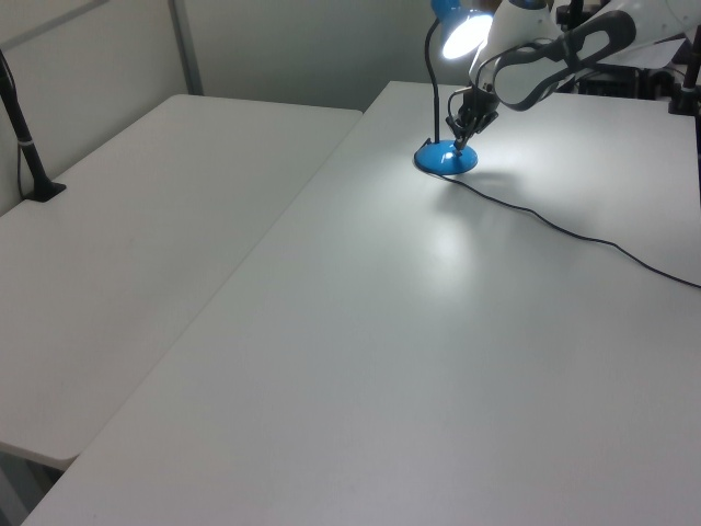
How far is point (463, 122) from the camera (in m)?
1.375
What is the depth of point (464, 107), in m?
1.347
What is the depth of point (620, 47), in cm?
101.8
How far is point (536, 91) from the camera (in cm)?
112.4
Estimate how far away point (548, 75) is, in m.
1.096
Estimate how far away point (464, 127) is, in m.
1.398
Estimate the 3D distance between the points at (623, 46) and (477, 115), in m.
0.390
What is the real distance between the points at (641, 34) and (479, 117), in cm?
41.9
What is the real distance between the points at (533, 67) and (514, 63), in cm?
3.7
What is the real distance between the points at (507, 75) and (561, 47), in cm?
10.0
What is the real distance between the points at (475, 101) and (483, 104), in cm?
1.6
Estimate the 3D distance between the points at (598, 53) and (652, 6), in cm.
9.5
